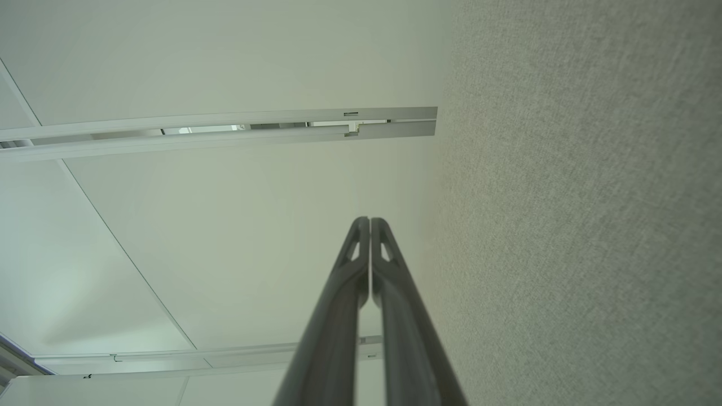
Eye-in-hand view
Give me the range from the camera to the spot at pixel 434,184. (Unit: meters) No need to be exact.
Roughly 0.41 meters
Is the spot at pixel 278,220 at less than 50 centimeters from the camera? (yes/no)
No
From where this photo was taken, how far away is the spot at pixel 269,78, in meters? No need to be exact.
Roughly 0.64 meters
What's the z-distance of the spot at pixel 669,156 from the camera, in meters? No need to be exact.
Roughly 0.11 meters
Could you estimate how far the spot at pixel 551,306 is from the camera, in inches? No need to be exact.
Roughly 7 inches
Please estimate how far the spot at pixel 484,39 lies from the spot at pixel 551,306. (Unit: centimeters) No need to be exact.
Roughly 22 centimeters
